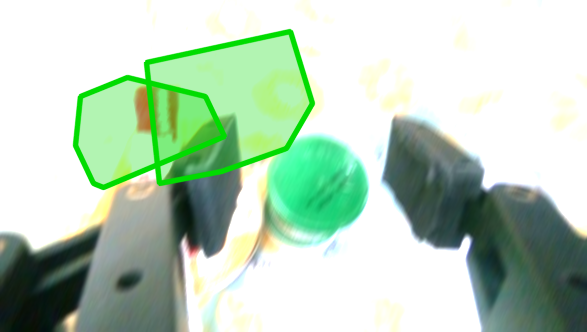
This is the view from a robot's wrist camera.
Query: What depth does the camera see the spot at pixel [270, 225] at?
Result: 14.2 cm
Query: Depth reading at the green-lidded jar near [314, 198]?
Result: 11.2 cm
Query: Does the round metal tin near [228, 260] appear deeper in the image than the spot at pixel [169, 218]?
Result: yes
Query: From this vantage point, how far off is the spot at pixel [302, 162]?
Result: 11.7 cm
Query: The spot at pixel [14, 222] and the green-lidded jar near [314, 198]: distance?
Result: 14.8 cm
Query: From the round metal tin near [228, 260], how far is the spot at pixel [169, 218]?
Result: 6.8 cm
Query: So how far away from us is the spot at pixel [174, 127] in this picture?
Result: 13.1 cm
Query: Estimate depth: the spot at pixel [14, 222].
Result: 14.5 cm
